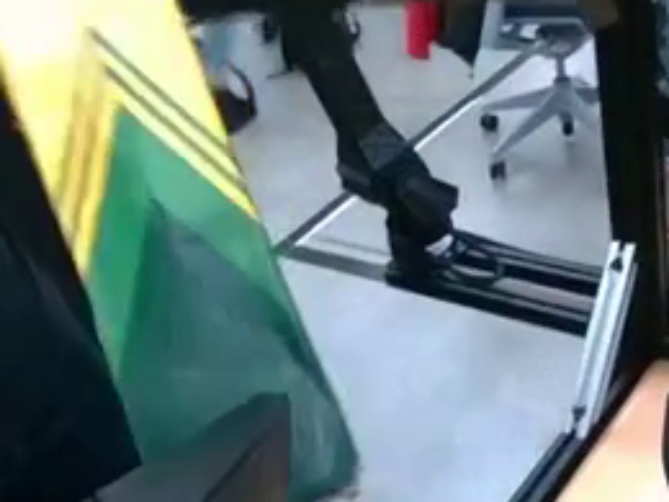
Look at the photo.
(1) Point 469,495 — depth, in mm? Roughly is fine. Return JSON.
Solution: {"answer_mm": 1660}
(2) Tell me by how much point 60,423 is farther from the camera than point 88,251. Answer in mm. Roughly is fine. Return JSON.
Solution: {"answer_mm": 762}
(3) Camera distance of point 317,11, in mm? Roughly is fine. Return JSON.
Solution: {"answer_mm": 159}
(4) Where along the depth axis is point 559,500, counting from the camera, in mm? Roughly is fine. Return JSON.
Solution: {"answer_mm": 579}
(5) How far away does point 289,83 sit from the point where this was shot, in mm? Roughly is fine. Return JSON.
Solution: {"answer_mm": 4162}
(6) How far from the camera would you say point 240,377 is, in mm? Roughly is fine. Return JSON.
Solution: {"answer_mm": 121}
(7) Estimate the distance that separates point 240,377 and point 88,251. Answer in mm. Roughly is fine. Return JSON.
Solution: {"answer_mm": 28}
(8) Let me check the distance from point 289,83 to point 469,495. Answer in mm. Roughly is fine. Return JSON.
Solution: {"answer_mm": 2865}
